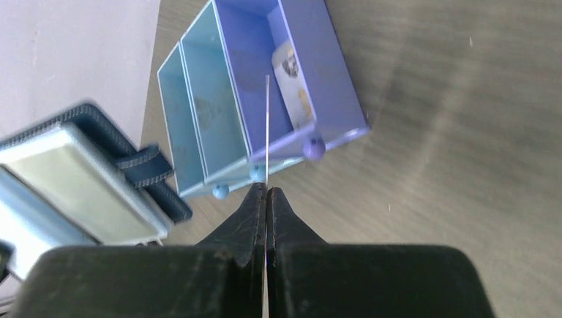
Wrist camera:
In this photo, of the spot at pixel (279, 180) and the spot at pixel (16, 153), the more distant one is the spot at pixel (279, 180).
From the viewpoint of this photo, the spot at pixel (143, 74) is 62.5 cm away.
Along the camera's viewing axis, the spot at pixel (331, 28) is 27.8 cm out.
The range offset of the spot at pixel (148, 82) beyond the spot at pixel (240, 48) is 30.1 cm.
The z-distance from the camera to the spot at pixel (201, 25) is 33.2 cm.
